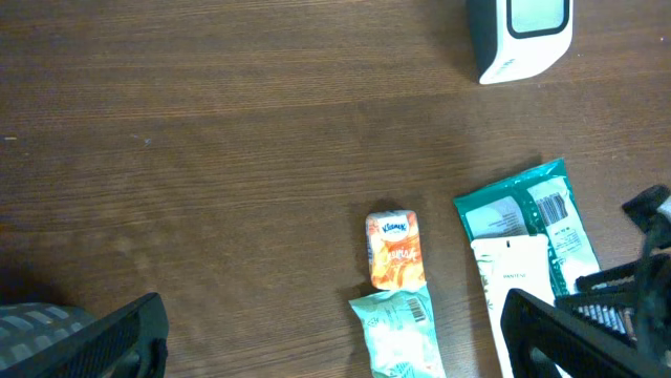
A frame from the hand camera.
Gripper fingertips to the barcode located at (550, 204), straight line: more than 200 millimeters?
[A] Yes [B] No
[A]
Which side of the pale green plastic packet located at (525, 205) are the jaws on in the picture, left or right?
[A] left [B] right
[A]
